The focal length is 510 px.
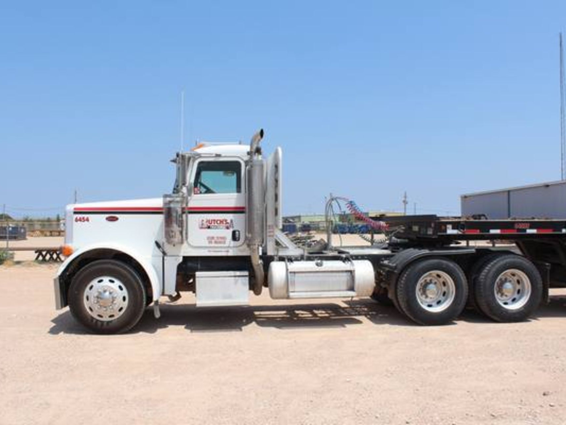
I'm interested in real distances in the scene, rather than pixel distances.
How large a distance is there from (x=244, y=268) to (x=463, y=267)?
3.77 m

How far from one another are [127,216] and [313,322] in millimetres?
3490

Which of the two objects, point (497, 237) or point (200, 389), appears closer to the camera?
point (200, 389)

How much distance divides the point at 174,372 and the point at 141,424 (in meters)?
1.50

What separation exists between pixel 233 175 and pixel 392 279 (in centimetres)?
308

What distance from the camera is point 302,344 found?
702cm

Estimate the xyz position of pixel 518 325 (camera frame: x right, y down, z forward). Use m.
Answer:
(3.80, 1.82, 8.27)

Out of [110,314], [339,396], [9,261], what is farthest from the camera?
[9,261]

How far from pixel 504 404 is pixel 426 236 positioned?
4.43 metres

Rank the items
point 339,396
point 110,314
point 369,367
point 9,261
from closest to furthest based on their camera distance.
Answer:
1. point 339,396
2. point 369,367
3. point 110,314
4. point 9,261

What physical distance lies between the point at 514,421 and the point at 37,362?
516 cm

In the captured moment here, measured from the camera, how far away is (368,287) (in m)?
8.31

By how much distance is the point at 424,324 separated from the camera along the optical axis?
26.9ft

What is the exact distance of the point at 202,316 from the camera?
915 centimetres

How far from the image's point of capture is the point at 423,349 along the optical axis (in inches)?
263

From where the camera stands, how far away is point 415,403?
4695 millimetres

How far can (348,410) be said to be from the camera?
4.53m

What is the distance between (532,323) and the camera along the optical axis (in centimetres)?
843

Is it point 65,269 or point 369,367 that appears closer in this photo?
point 369,367

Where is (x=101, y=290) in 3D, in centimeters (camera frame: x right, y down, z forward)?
(-266, 115, 752)

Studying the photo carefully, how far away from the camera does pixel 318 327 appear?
8.17 meters

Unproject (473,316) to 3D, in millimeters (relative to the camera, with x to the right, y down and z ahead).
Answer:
(3394, 1845, 9108)

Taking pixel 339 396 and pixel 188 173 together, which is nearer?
pixel 339 396
